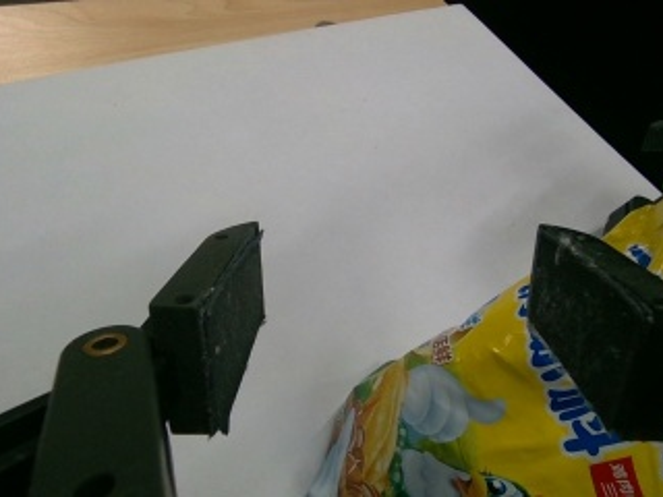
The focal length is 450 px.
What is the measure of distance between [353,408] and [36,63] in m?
0.288

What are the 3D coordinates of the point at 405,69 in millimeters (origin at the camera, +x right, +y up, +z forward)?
(71, 173, 430)

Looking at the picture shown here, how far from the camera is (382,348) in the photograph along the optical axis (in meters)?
0.258

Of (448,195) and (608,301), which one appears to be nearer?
(608,301)

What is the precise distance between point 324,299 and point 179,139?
0.132 m

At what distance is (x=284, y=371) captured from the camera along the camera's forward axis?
0.751 ft

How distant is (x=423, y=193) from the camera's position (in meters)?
0.345

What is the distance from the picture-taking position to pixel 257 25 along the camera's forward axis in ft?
1.340

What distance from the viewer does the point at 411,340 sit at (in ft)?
0.882

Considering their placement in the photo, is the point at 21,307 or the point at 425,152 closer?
the point at 21,307

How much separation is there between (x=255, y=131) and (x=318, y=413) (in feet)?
0.616

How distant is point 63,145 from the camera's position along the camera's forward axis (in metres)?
0.247

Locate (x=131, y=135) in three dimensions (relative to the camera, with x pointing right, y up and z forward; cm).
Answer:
(-11.6, 6.6, 26.8)

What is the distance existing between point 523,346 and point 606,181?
1.369 ft

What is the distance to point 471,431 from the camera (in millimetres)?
147

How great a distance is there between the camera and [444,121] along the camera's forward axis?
41.0cm

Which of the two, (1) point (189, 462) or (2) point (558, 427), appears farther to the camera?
(1) point (189, 462)

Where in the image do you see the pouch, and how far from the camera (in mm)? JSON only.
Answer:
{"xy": [492, 413], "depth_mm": 146}
